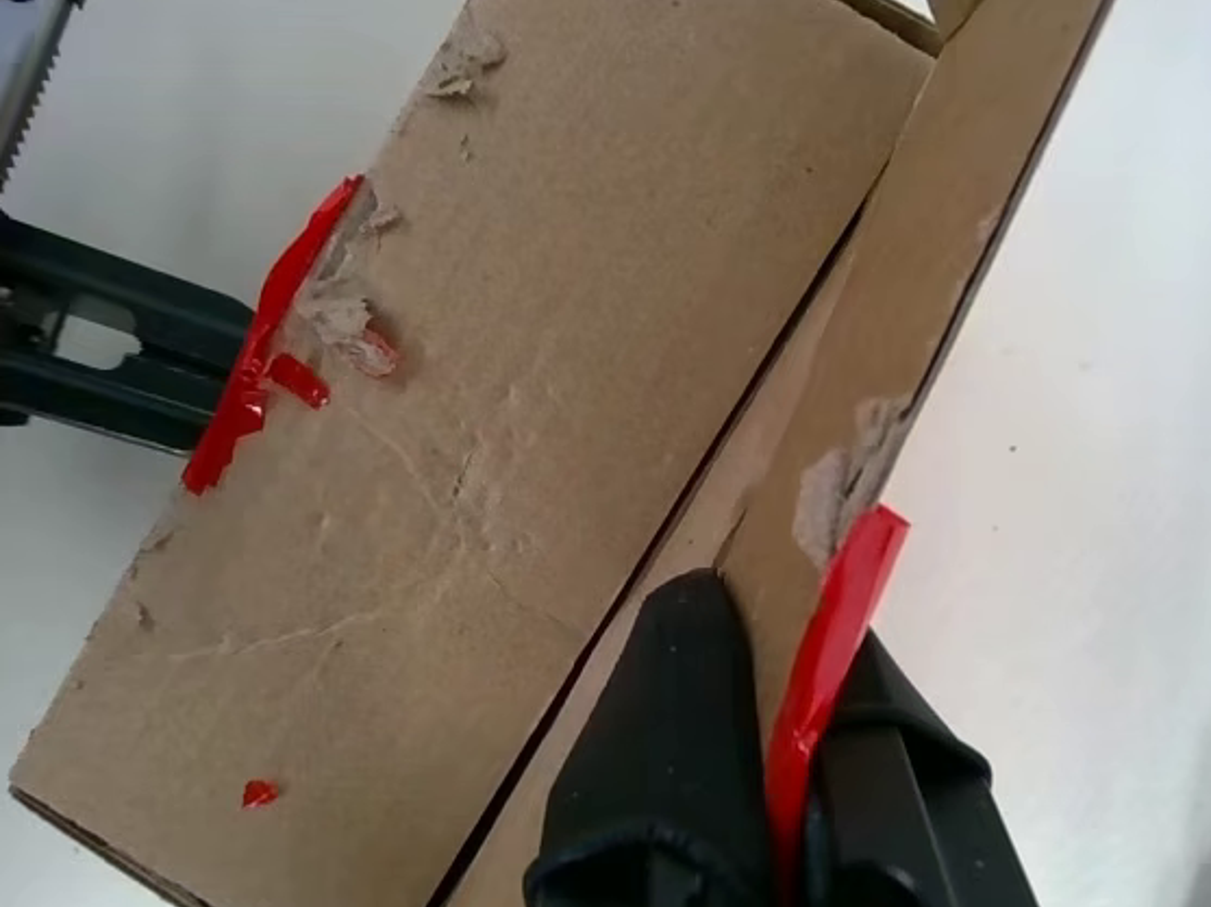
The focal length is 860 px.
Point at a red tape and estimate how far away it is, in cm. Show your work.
Location: (857, 575)
Opposite edges: (774, 860), (874, 508)
Apparent size = sqrt((874 - 774)^2 + (860 - 508)^2) = 366 px
Physical size: about 2.6 cm
Depth = focal length * physical size / apparent size = 860 * 2.6 / 366 = 6.1 cm
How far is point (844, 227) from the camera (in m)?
0.121
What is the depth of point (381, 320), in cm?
11.1
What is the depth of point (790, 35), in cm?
12.0
